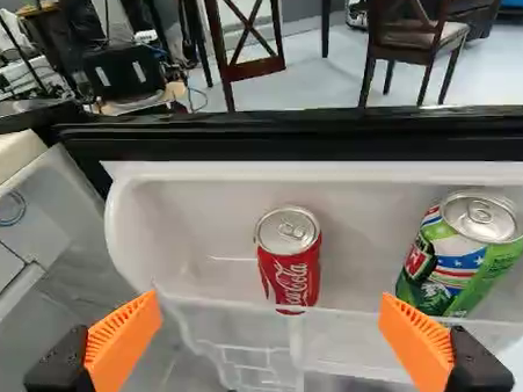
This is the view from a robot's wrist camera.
Sweeping sideways from the photo's centre, which direction gets you to the edge without ever passing the green can at x=463, y=256, right or left?
(a) right
(b) left
(b) left

Which way do you tap the green can at x=463, y=256, left or right in this view, to close the gap between it and the red can at x=288, y=273?
(a) right
(b) left
(b) left

